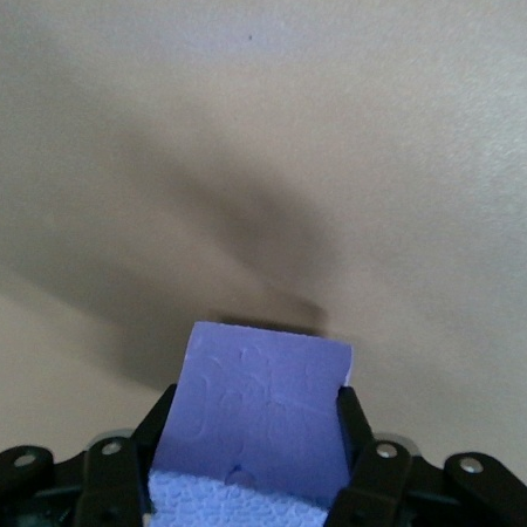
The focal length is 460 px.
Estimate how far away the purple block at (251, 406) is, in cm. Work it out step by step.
Real size: about 5.0 cm
Edges: (175, 392), (339, 423)
Size in pixels = sqrt((339 - 175)^2 + (423 - 392)^2) = 167 px
Distance from the camera = focal length * real size / size in pixels = 460 * 5.0 / 167 = 13.8 cm
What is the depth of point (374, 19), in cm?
12.9
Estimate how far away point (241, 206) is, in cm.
15.7
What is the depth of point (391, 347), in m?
0.183
